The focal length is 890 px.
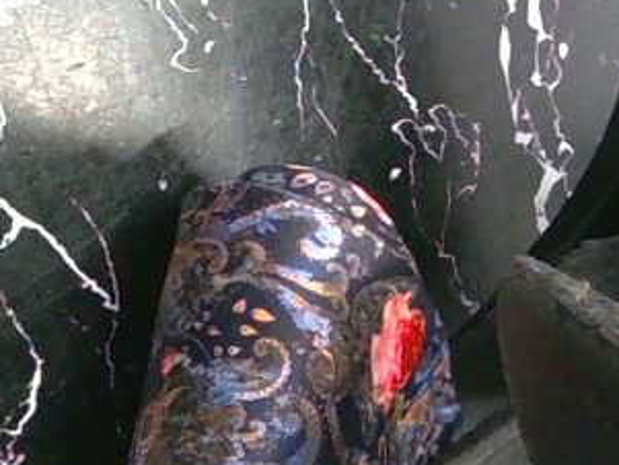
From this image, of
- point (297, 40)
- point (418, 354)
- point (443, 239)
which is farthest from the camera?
point (443, 239)

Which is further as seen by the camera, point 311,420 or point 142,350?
point 142,350

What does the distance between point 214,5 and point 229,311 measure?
0.065 metres

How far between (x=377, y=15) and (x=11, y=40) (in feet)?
0.293

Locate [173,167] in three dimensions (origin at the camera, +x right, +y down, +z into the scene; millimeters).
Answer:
(-28, -13, 179)

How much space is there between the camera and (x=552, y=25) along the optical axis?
0.251m

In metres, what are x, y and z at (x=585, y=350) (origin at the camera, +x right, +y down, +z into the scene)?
(0.035, 0.015, 0.116)

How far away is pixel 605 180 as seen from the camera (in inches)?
8.51

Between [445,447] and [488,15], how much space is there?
109 mm

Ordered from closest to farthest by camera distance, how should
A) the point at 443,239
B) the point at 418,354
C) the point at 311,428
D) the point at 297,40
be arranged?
1. the point at 311,428
2. the point at 418,354
3. the point at 297,40
4. the point at 443,239

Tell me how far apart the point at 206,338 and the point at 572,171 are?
0.541 feet

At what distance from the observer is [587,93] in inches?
10.67

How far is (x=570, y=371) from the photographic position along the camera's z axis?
12.1cm

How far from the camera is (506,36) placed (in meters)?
0.239

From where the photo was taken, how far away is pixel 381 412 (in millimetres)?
154

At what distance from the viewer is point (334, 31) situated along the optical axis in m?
0.199

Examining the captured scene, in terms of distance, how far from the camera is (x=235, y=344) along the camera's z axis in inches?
5.70

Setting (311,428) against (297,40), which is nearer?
(311,428)

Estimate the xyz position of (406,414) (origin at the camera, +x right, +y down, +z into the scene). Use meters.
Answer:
(0.017, 0.032, 0.162)

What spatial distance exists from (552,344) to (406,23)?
0.108 metres

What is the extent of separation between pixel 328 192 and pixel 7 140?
5.8 cm

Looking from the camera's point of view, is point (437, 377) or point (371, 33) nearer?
point (437, 377)

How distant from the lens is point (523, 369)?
14.1 centimetres
